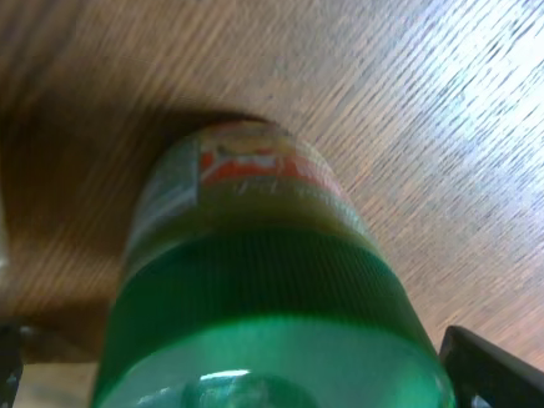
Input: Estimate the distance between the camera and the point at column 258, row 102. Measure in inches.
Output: 4.9
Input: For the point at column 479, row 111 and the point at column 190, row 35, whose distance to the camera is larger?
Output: point at column 479, row 111
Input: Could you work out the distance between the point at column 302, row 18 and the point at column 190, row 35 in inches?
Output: 1.3
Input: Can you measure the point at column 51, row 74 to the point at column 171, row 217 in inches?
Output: 2.6
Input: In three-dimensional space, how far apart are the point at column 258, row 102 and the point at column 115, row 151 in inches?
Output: 1.9
